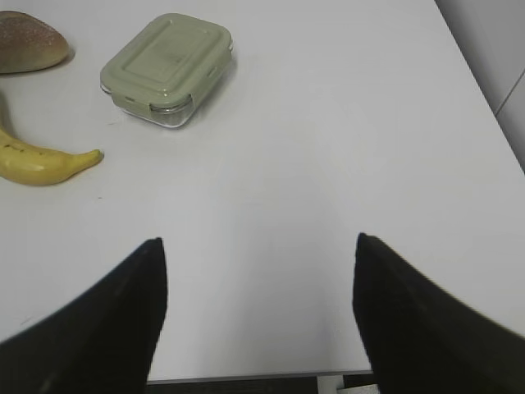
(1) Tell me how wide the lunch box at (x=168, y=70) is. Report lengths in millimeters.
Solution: About 105 millimetres, judging by the image.
